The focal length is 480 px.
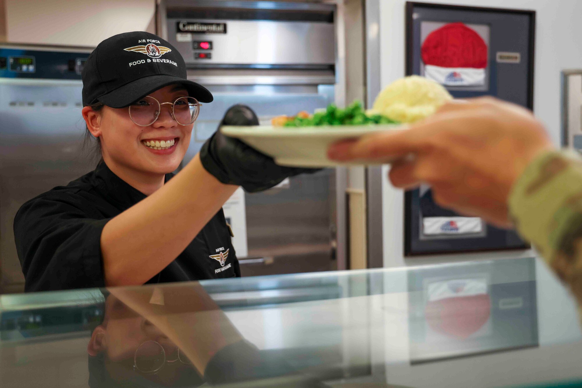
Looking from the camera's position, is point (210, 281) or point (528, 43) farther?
point (528, 43)

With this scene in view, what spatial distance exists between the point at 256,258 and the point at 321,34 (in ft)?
3.80

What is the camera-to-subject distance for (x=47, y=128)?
7.06ft

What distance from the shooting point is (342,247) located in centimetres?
254

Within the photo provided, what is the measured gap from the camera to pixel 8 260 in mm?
2084

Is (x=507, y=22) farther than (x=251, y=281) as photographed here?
Yes

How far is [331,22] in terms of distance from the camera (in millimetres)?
2480

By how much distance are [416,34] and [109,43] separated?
1729 millimetres

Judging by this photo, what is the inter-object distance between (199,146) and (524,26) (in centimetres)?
179

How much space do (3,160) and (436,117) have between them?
216cm

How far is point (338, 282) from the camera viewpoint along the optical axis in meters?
0.90

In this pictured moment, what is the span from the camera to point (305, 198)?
97.0 inches

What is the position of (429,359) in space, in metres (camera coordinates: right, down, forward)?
(0.17, 0.20, 0.59)

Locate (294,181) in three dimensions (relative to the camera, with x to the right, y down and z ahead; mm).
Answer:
(18, -63, 2426)

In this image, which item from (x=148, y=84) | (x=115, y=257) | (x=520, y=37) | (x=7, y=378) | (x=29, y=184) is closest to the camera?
(x=7, y=378)

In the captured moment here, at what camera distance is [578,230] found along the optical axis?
0.34 meters

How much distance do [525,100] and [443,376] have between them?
7.74 feet

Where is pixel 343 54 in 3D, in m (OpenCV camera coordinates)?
(0.27, -0.72, 2.51)

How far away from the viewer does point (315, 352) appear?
613 millimetres

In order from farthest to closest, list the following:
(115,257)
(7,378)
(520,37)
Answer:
(520,37) > (115,257) > (7,378)

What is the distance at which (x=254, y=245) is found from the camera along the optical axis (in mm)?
2391

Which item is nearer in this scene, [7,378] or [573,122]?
[7,378]

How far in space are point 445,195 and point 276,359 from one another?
0.98 ft
